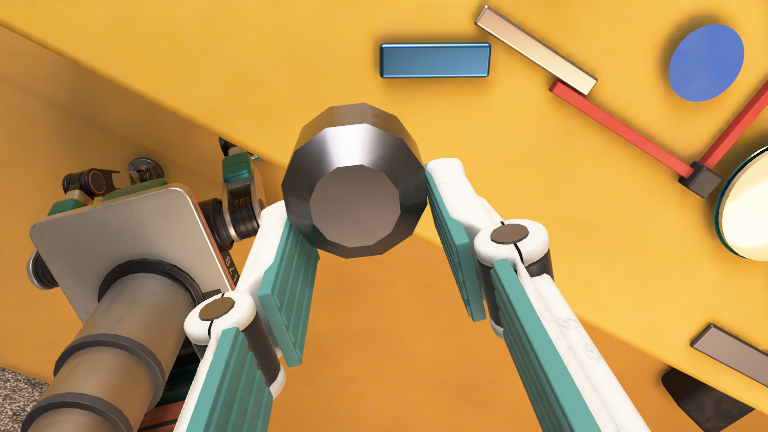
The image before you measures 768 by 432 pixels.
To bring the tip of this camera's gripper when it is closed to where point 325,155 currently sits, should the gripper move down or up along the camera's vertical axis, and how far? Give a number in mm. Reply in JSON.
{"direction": "up", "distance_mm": 23}

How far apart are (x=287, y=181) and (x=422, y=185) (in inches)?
1.55

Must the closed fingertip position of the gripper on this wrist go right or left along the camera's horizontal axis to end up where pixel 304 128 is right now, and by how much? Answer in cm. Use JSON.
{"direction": "left", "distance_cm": 2.1}

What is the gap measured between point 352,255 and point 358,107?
0.152 feet

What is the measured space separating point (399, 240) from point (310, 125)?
0.046m

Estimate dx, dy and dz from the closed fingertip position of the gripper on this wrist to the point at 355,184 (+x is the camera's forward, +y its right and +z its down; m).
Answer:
(-0.020, -0.004, -0.015)

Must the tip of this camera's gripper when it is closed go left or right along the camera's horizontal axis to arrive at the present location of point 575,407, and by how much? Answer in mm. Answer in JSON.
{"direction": "right", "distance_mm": 32}

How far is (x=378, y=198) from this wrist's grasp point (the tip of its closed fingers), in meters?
0.021

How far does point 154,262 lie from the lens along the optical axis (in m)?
1.004

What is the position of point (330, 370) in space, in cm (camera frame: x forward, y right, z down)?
(185.6, -18.1, 52.2)

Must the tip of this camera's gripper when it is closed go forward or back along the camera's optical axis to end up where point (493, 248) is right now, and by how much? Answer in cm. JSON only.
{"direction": "back", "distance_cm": 5.0}

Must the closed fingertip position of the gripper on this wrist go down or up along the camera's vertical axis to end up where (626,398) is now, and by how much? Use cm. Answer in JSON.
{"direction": "down", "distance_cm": 2.2}

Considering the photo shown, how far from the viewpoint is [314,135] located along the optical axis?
6.16 inches

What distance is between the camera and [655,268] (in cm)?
79.5

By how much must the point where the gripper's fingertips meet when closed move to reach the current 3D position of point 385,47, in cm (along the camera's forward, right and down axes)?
(45.2, 0.6, -19.8)

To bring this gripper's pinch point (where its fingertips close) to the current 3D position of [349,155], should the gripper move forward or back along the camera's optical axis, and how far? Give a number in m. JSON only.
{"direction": "back", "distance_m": 0.021}

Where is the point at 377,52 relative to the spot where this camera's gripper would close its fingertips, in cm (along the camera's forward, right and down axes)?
(47.0, -0.3, -19.8)

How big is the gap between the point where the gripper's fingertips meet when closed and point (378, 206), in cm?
1.9

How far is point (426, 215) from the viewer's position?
2.416 feet

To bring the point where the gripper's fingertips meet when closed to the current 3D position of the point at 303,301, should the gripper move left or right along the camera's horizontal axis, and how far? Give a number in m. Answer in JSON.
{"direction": "left", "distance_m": 0.019}
